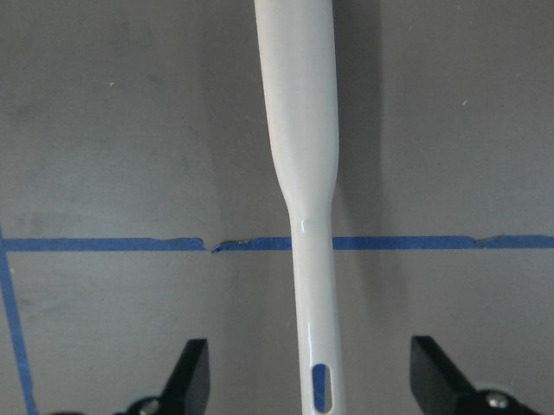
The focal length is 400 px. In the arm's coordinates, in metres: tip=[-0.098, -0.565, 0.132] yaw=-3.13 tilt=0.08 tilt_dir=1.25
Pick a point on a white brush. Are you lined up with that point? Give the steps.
White brush: at (295, 28)
Going straight down, the gripper lands at: (303, 289)
Gap right in the image ≈ -0.002 m
Gap up in the image ≈ 0.139 m
Image right, in the arm's axes = (cos(yaw), sin(yaw)) = (cos(-3.13), sin(-3.13)) = (-1.000, -0.012)
Image up, in the arm's axes = (-sin(yaw), cos(yaw)) = (0.012, -1.000)
Move = gap right · image right + gap up · image up = -0.002 · (-1.000, -0.012) + 0.139 · (0.012, -1.000) = (0.004, -0.139) m
Target = tip + move = (-0.098, -0.565) + (0.004, -0.139) = (-0.094, -0.704) m
Length of the move = √(0.004² + (-0.139)²) = 0.139 m
Lined up (within 0.02 m)? 0.139 ≥ 0.02, so no
